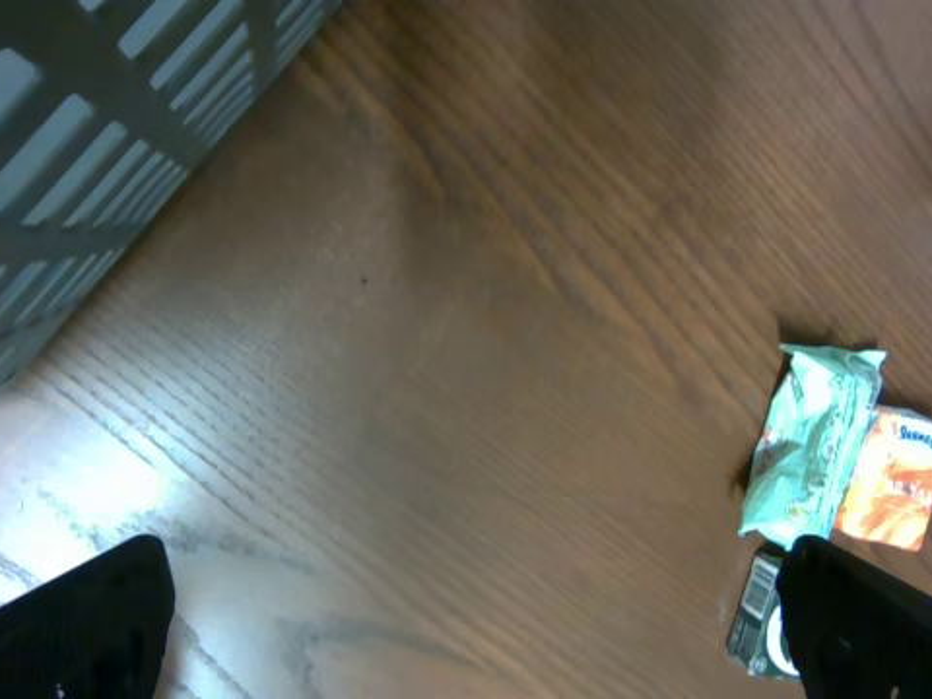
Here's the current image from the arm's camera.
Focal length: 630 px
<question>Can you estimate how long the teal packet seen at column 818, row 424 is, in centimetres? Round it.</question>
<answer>~11 cm</answer>
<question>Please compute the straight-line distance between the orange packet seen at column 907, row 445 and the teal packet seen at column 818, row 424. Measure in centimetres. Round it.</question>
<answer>~6 cm</answer>
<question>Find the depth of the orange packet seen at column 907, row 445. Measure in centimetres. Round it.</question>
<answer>~35 cm</answer>
